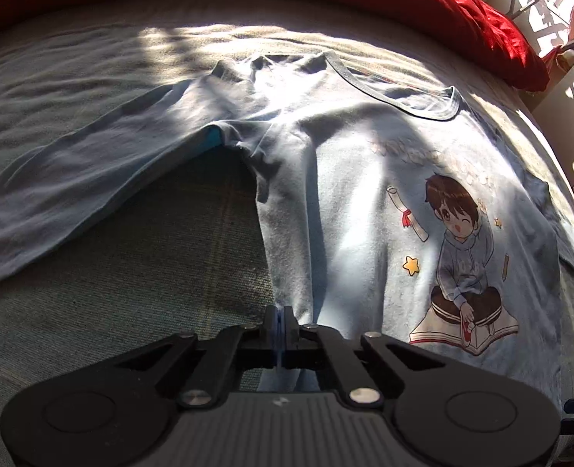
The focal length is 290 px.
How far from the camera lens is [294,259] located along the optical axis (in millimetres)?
173

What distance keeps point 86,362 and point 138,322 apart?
0.042 metres

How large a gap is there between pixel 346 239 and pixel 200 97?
0.564 feet

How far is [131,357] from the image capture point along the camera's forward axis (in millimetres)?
73

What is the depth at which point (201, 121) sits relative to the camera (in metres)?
0.207

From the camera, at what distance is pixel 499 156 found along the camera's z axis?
304mm

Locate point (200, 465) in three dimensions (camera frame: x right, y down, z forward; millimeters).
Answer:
(-15, 42, 37)

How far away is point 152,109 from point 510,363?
37.6cm

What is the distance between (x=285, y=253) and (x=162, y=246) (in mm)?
75

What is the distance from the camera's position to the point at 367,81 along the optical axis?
297mm

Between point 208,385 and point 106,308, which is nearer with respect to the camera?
point 208,385

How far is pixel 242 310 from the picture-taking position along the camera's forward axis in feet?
0.509

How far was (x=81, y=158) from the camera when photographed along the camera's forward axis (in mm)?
173

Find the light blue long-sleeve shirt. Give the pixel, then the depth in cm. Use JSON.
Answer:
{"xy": [352, 201], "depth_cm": 20.2}

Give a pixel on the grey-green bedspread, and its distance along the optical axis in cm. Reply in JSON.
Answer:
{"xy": [160, 262], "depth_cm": 15.6}

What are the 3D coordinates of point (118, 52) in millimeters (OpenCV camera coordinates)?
(-204, -225, 253)

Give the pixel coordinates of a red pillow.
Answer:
[476,27]

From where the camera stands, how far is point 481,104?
15.40 inches

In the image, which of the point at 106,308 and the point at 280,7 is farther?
the point at 280,7

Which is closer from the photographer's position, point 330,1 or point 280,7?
point 280,7
